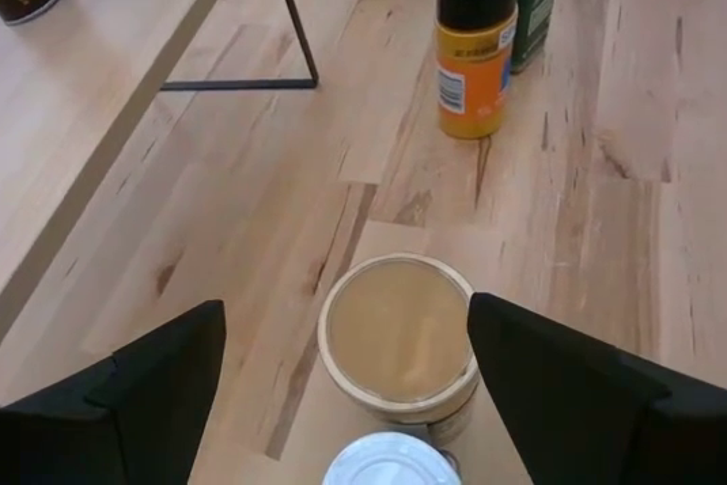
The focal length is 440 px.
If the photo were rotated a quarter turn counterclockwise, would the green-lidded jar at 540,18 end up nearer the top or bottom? top
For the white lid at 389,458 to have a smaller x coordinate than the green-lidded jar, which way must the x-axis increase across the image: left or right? right
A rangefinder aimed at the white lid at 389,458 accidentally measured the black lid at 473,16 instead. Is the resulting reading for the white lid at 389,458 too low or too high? too high
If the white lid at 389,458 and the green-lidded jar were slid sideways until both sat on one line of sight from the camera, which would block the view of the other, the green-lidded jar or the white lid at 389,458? the white lid
